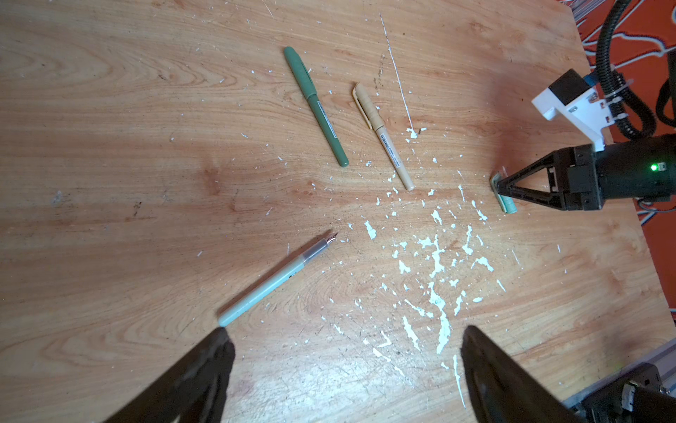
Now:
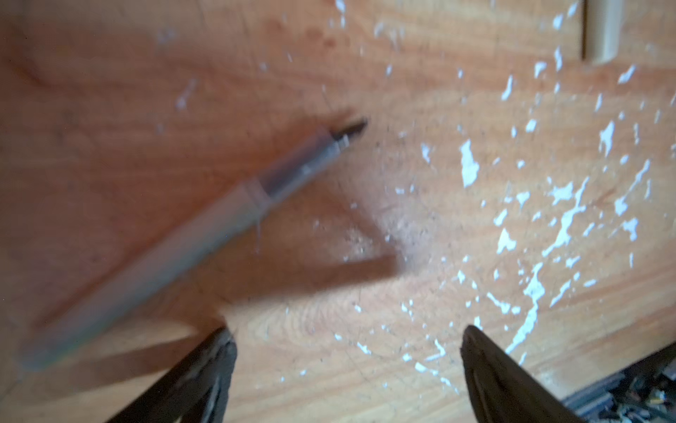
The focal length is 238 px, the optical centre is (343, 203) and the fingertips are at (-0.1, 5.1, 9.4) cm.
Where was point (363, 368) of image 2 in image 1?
[340, 345]
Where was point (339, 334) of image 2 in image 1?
[324, 316]
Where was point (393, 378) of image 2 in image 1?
[360, 358]
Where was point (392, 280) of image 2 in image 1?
[347, 284]
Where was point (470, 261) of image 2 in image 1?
[386, 277]
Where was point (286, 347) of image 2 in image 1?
[298, 321]
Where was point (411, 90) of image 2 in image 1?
[339, 204]
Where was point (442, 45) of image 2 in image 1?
[348, 191]
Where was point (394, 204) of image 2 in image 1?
[341, 247]
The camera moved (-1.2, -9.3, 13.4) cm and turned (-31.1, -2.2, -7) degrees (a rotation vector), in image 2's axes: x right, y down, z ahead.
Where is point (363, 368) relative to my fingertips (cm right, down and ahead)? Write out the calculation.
Match in image 1: (340, 345)
Lens distortion: small
Without the rotation = (340, 345) rotated by (31.1, 2.2, 7) degrees = (342, 201)
Disparity in y = 201 - 368 = -167 px
Pixels from centre = 201 - 203 = -2 px
Depth = (focal length * move down - pixels from centre * move ahead) / disparity = (238 * (-9.3) - (-2) * 13.4) / (-167) = (-2213.4 - (-26.8)) / (-167) = -2186.6 / (-167) = 13.1 cm
Right of the camera: about 1.1 cm
Down from the camera: about 8.5 cm
Offset = (right, down, depth) - fingertips = (1.1, 8.5, 13.1) - (-0.1, 5.1, 9.4) = (1.2, 3.4, 3.7) cm
Between the fingers? no
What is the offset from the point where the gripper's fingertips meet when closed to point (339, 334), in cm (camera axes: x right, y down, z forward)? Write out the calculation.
Match in image 1: (324, 316)
Lens distortion: small
Without the rotation = (324, 316) rotated by (31.1, 2.2, 7) degrees = (330, 177)
Disparity in y = 177 - 334 = -157 px
Pixels from centre = 177 - 203 = -26 px
Depth = (focal length * move down - pixels from centre * move ahead) / disparity = (238 * (-9.3) - (-26) * 13.4) / (-157) = (-2213.4 - (-348.4)) / (-157) = -1865 / (-157) = 11.9 cm
Right of the camera: about -0.2 cm
Down from the camera: about 6.2 cm
Offset = (right, down, depth) - fingertips = (-0.2, 6.2, 11.9) - (-0.1, 5.1, 9.4) = (-0.1, 1.1, 2.5) cm
Between the fingers? no
